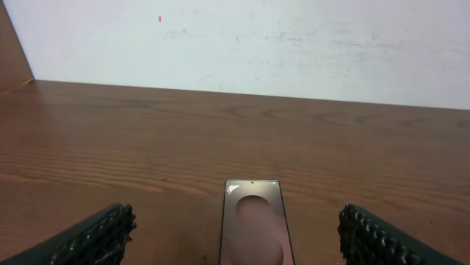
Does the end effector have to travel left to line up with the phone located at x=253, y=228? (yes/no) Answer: no
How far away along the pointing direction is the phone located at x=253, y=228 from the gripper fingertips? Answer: About 12.9 centimeters.
